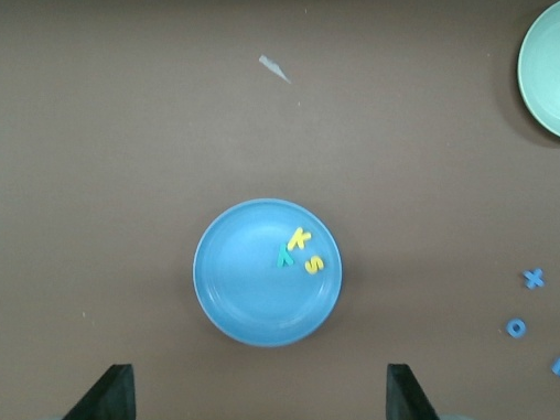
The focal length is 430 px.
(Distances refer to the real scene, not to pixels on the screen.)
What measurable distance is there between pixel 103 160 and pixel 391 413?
544 millimetres

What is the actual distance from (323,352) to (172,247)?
0.843 feet

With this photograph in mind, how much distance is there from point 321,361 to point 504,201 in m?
0.341

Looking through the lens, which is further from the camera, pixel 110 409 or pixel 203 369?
pixel 203 369

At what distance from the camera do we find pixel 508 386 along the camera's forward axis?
1.971 ft

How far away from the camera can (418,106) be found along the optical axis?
0.583m

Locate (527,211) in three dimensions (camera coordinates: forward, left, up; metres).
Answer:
(0.589, -0.348, -0.001)

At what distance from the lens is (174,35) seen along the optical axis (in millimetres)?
579

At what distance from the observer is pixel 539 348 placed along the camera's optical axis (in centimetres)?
59.8

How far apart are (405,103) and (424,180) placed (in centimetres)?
11.0

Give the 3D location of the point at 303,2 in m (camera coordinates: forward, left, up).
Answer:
(0.577, -0.032, 0.281)

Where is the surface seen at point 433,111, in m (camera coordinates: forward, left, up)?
(0.583, -0.212, 0.135)

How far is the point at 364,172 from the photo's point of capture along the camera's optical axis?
0.587 metres

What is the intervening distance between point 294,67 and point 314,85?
36 millimetres

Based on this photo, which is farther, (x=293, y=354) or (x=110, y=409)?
(x=293, y=354)

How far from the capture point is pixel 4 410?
1.983 ft

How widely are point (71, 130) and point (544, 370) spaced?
74.6cm

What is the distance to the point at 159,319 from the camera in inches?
23.52

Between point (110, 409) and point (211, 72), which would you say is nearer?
point (110, 409)

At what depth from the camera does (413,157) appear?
0.586 m

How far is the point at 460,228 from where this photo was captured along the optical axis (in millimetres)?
590
